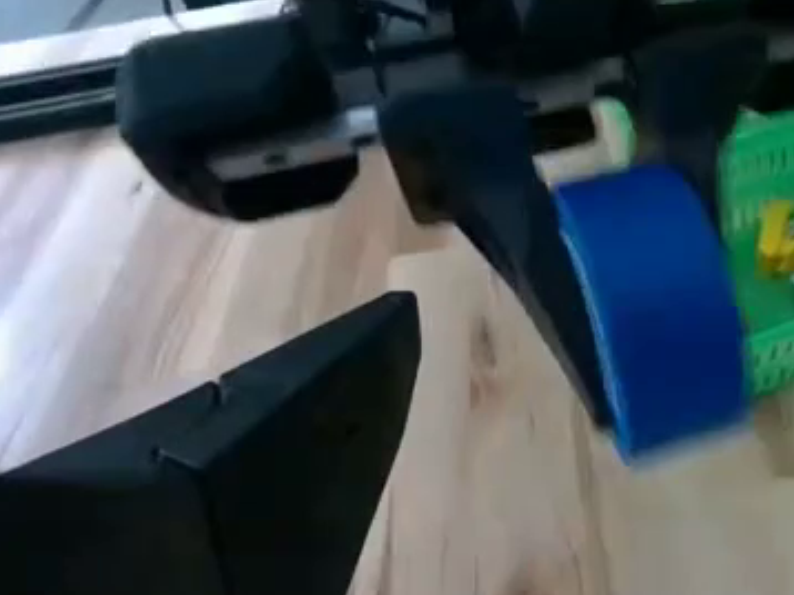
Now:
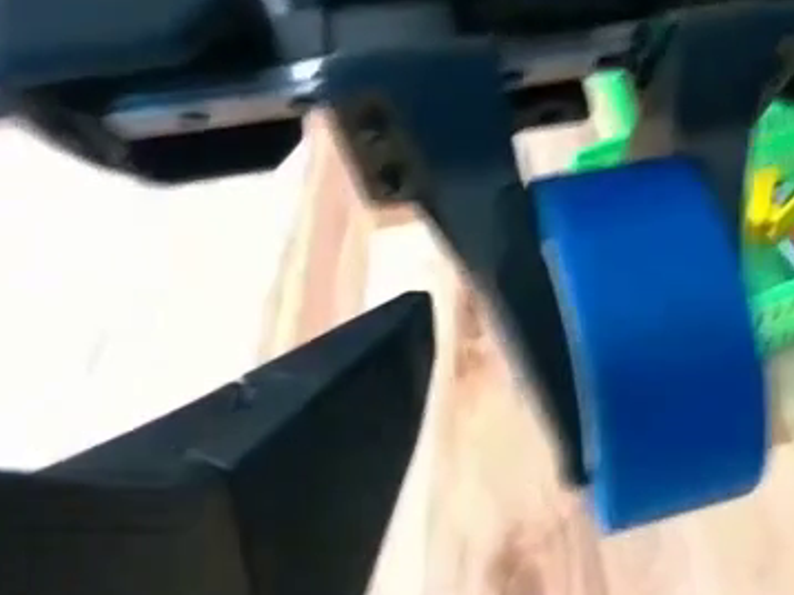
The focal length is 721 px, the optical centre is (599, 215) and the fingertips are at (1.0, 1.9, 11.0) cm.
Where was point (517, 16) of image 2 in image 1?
[529, 58]
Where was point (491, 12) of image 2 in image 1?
[508, 56]
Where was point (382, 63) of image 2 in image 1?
[423, 105]
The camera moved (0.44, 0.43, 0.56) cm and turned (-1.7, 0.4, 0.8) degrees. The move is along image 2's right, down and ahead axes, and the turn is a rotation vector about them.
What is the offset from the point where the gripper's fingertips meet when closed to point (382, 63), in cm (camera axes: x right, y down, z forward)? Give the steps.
Match in image 1: (423, 105)
Lens distortion: small
With the camera's turn undone = (423, 105) rotated by (1.7, -0.4, -0.8) degrees = (415, 85)
Parallax in x = 415 - 382 = 33 px
Pixels from centre = 415 - 599 = -184 px
Depth = (focal length * move right - pixels from centre * move ahead) / parallax = (721 * 0.44 - (-184) * 0.56) / 33 = (317.24 - (-103.04)) / 33 = 420.28 / 33 = 12.7 cm
Right of the camera = (x - centre x) * depth / focal length = (382 - 599) * 12.7 / 721 = -3.8 cm
Down from the camera = (y - centre y) * depth / focal length = (63 - 215) * 12.7 / 721 = -2.7 cm
Offset = (right, down, depth) - fingertips = (-3.8, -2.7, 12.7) - (1.0, 1.9, 11.0) = (-4.8, -4.6, 1.7) cm
Between the fingers? no
